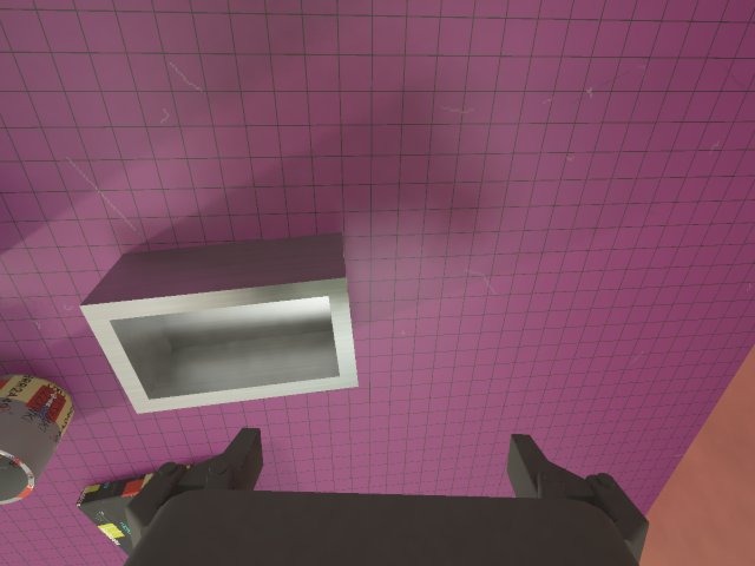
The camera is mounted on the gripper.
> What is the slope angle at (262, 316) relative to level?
0°
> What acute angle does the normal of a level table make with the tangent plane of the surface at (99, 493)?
1°
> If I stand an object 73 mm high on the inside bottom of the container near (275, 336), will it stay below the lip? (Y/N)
N
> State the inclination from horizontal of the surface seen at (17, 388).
85°
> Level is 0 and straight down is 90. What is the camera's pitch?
57°
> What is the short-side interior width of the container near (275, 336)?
44 mm
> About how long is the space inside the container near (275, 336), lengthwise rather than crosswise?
84 mm
